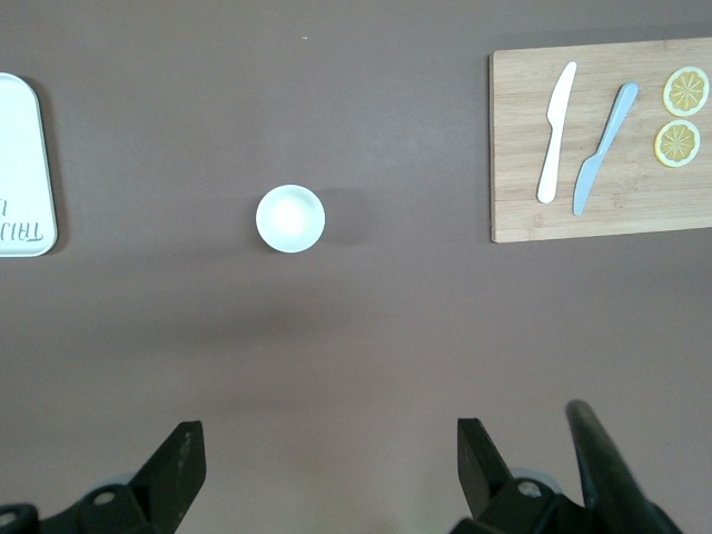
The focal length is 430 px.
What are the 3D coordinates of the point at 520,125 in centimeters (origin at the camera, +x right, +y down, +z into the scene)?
(20.3, -18.1, 53.8)

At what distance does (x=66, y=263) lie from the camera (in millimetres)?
560

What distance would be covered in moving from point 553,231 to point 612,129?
0.146 m

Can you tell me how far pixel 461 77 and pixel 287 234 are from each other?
0.292 meters

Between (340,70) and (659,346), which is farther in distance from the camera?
(659,346)

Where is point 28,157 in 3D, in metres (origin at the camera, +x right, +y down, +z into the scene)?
(-0.410, -0.138, 0.530)

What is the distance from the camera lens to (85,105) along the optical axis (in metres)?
0.523

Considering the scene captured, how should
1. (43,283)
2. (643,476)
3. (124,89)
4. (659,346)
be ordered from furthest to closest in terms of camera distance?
(643,476) → (659,346) → (43,283) → (124,89)

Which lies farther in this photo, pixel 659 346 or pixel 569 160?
pixel 659 346

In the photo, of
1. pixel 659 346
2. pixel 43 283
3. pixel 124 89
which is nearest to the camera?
pixel 124 89

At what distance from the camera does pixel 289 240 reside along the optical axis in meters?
0.523

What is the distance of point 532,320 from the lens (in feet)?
1.978

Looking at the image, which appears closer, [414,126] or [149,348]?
[414,126]

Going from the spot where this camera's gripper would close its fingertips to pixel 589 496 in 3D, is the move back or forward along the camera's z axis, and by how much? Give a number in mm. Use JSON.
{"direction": "back", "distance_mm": 59}

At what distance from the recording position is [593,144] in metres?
0.547

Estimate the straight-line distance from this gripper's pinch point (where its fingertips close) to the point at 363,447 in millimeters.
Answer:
508

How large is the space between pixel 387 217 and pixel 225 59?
0.278 metres

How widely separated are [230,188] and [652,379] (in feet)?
2.163

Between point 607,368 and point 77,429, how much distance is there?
30.22 inches

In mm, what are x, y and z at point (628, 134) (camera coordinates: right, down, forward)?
(345, -173, 546)

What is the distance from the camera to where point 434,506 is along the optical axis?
0.655 meters

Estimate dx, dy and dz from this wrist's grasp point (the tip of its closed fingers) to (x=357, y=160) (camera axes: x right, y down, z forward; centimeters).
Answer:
(0.9, -19.8, 38.7)

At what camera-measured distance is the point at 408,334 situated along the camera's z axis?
59.9 cm

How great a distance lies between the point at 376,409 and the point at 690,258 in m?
0.489

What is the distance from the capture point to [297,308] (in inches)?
23.01

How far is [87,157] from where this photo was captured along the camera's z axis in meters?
0.535

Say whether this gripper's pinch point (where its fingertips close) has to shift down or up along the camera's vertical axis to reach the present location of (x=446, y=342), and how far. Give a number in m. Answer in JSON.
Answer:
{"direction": "down", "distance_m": 0.043}
